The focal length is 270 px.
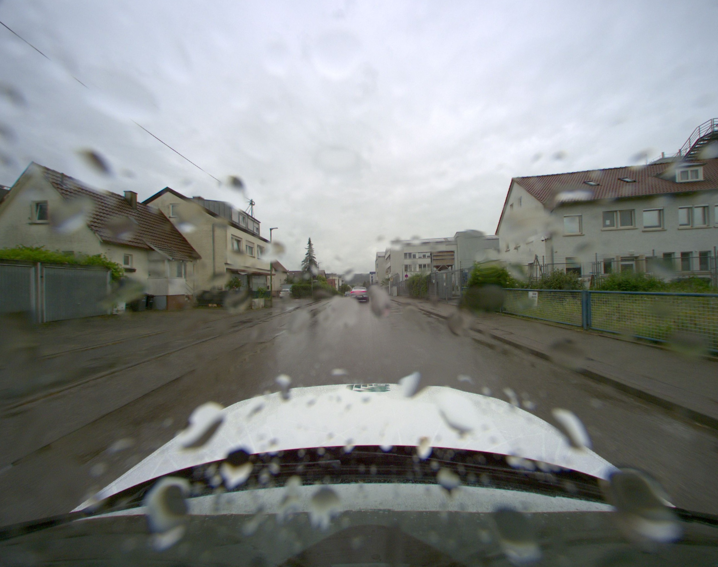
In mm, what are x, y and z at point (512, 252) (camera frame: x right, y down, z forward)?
(14932, -2908, 26980)

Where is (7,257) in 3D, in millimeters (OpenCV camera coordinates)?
(-13053, -898, 9831)

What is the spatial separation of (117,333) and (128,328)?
124 cm

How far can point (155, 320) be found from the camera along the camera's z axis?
12109 mm

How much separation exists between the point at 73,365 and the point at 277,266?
1933 inches

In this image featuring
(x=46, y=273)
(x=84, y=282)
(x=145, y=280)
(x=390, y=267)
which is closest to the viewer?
(x=46, y=273)

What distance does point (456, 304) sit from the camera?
624 inches

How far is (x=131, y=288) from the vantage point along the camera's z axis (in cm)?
1523

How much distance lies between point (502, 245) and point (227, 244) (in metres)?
27.7

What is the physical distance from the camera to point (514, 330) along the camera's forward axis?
7.75m

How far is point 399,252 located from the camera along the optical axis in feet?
239

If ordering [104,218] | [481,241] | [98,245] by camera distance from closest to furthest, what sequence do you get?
[98,245] < [104,218] < [481,241]

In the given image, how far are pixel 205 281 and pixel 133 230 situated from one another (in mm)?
6036

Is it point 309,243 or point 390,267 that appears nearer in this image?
point 309,243

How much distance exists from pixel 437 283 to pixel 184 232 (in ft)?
66.7

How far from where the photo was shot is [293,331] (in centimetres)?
944

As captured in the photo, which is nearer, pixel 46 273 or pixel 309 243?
pixel 46 273

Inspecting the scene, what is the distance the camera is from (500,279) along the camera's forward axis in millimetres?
12577

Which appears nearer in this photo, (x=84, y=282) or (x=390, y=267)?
(x=84, y=282)

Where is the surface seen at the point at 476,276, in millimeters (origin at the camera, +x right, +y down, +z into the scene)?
(5564, -264, 13239)

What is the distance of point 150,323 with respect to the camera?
1113cm

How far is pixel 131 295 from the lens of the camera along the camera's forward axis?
14965mm

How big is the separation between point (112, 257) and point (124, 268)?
83 cm
